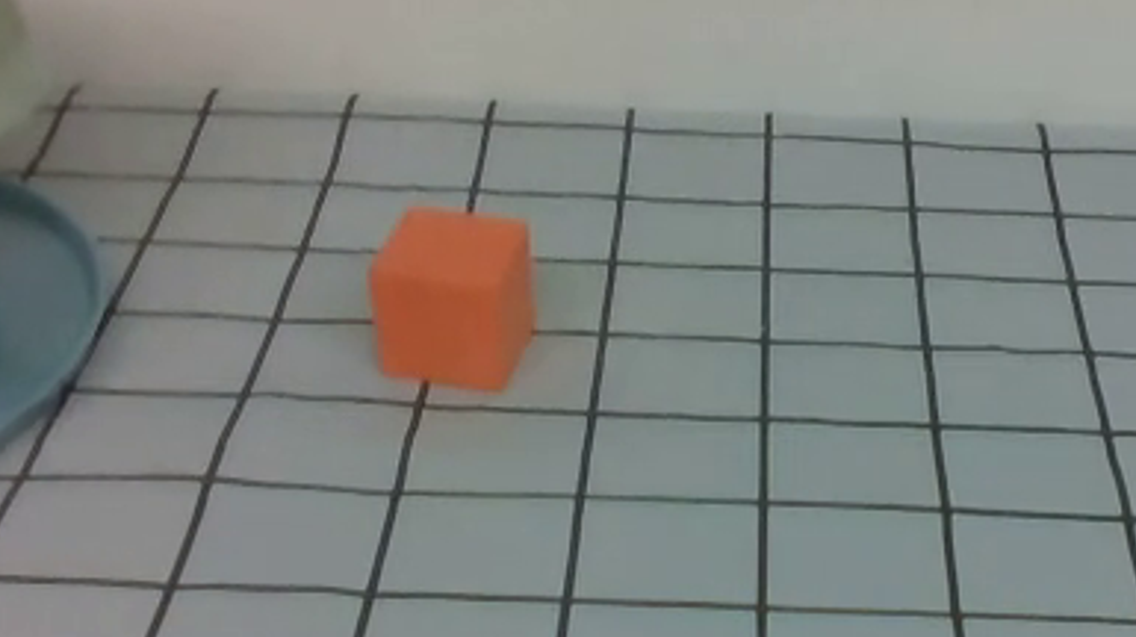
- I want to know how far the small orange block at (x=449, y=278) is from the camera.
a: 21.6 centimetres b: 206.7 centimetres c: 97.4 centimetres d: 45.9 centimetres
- d
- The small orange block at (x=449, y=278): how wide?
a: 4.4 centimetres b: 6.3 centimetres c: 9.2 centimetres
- a
